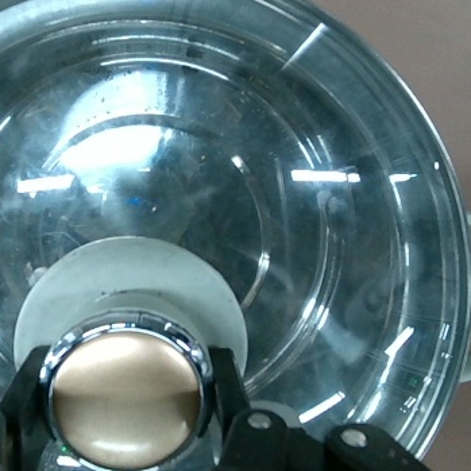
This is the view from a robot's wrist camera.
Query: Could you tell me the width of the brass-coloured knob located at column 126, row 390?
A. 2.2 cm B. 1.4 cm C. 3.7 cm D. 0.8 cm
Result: C
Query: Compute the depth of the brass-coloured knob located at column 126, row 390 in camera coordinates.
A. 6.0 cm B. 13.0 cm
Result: B
